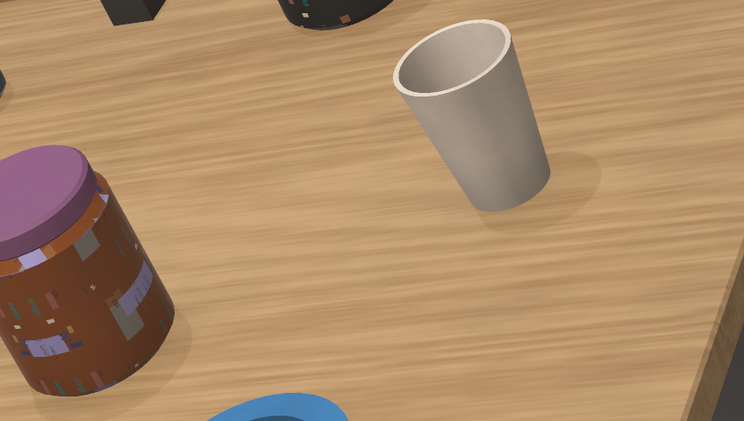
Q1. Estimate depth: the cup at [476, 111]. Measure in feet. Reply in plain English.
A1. I'd say 5.1 ft.

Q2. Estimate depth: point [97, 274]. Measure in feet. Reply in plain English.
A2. I'd say 5.2 ft.

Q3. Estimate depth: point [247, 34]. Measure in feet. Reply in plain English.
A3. I'd say 6.1 ft.

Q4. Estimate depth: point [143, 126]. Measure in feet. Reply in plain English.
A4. I'd say 6.0 ft.

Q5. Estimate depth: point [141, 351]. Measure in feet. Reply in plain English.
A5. I'd say 5.3 ft.

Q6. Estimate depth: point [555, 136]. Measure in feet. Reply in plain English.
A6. I'd say 5.4 ft.

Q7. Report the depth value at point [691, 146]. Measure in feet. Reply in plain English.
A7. Somewhere near 5.2 ft.

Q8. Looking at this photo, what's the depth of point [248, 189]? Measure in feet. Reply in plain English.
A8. Its depth is about 5.6 ft.

